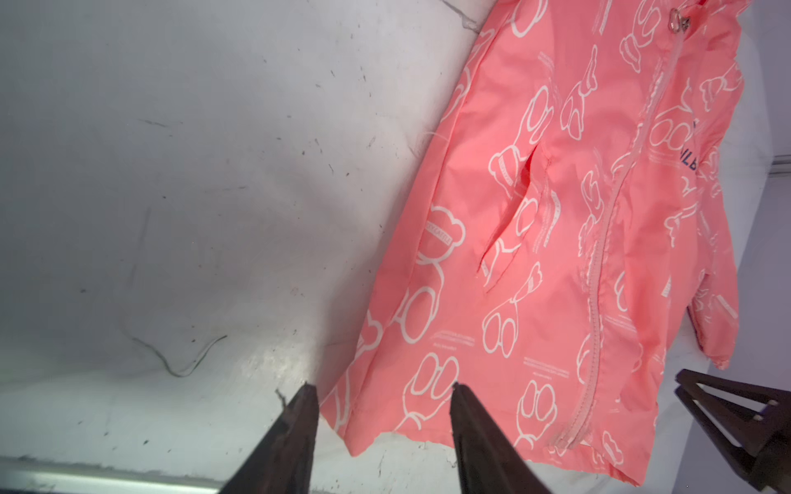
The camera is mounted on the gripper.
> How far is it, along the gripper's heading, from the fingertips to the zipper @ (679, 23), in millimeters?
288 mm.
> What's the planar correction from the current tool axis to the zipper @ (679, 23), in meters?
0.30 m to the right / 0.15 m up.
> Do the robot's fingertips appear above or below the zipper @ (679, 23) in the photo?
Below.
